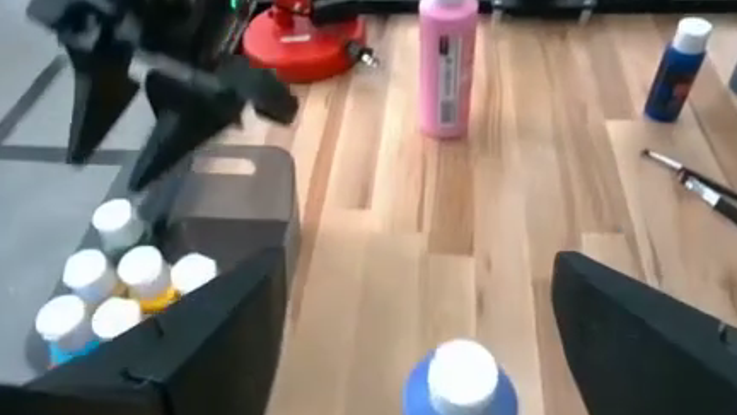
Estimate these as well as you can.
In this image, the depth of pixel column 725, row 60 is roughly 60 centimeters.
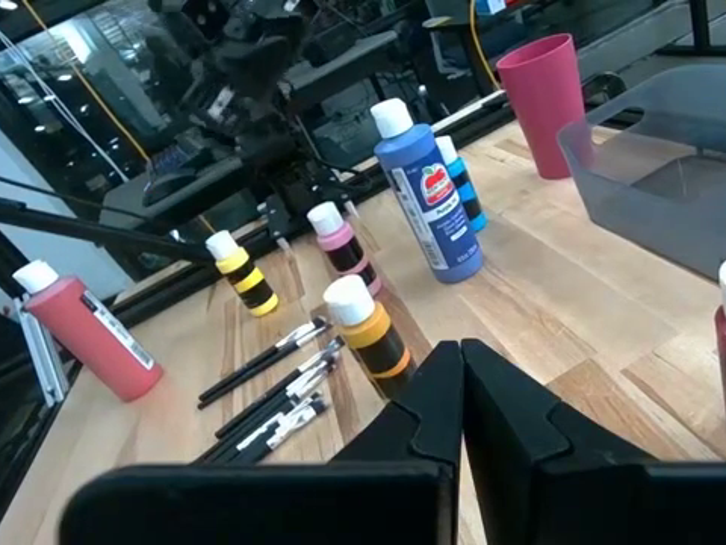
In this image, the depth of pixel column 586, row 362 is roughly 30 centimeters.
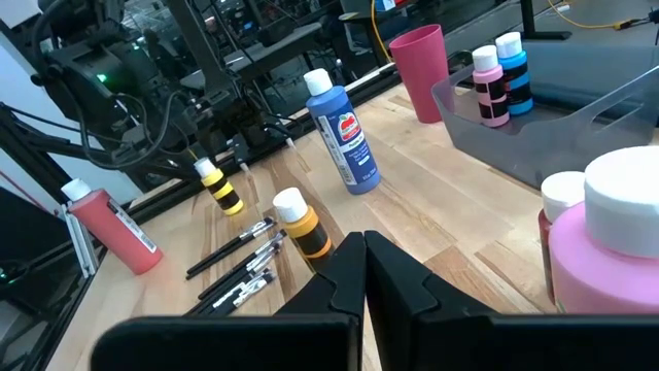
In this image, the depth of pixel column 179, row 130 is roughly 45 centimeters.
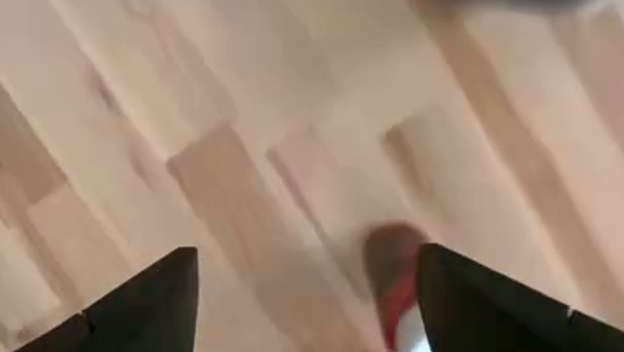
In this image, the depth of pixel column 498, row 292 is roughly 8 centimeters.
